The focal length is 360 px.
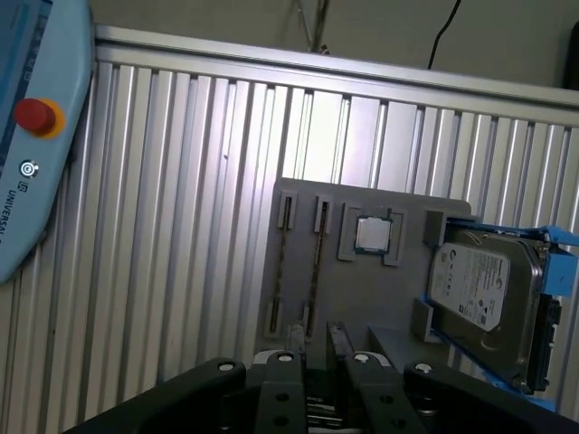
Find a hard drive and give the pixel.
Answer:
[479, 290]

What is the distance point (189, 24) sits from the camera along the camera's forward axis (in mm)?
963

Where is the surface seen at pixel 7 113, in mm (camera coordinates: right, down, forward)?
(-265, -101, 332)

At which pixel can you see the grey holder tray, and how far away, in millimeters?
[381, 297], 371 millimeters

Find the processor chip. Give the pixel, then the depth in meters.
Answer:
[371,234], 0.356 meters

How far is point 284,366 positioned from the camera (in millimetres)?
106

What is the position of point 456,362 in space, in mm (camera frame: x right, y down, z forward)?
(181, 153, 386)

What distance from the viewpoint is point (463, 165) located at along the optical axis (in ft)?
1.223

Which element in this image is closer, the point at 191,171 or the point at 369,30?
the point at 191,171

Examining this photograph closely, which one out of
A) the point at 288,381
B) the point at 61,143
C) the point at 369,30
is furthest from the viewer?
the point at 369,30

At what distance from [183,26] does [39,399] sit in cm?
91.8

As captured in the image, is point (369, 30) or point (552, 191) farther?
point (369, 30)

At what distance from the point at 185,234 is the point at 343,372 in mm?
292

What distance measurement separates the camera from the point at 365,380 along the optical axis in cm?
9.6

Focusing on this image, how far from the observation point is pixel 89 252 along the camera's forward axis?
0.372 meters

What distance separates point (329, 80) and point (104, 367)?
0.387 m

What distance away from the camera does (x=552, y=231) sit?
0.219m

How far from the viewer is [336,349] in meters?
0.121

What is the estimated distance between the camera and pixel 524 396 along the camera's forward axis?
0.747 ft

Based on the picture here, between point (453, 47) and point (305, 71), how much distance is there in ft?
2.722

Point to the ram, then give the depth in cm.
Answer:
[317,267], 36.5 cm
